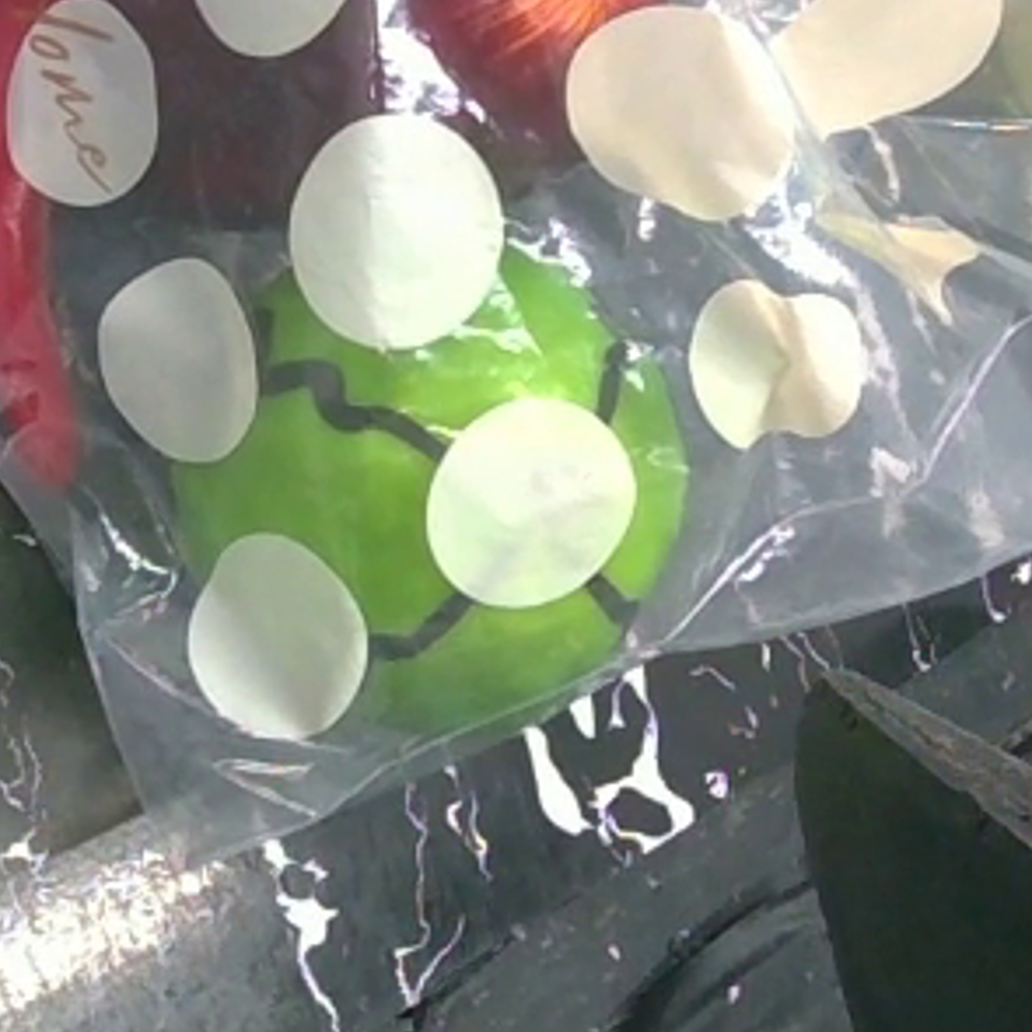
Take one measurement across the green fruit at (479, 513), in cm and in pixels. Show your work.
Real span ≈ 7.0 cm
Opposite edges: (260, 313), (622, 643)
Span in the image = √((622 - 260)² + (643 - 313)²) = 490 px
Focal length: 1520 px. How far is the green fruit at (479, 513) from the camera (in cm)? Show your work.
Depth = focal length × real span / span in the image = 1520 × 7.0 / 490 = 21.7 cm
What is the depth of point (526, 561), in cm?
20.7
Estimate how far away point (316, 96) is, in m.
0.19
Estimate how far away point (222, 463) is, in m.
0.21
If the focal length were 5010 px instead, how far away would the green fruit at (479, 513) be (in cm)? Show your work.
Depth = focal length × real span / span in the image = 5010 × 7.0 / 490 = 71.6 cm
